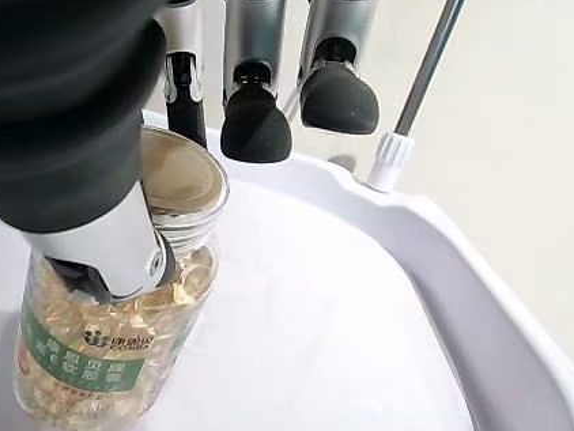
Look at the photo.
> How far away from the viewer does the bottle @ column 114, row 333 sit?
Approximately 105 mm.
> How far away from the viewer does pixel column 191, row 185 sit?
Approximately 102 mm.
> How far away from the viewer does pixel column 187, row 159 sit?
Approximately 106 mm.
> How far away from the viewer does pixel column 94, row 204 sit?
Approximately 56 mm.
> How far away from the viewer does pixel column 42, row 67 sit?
Approximately 37 mm.
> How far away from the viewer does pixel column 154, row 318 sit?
Approximately 107 mm.
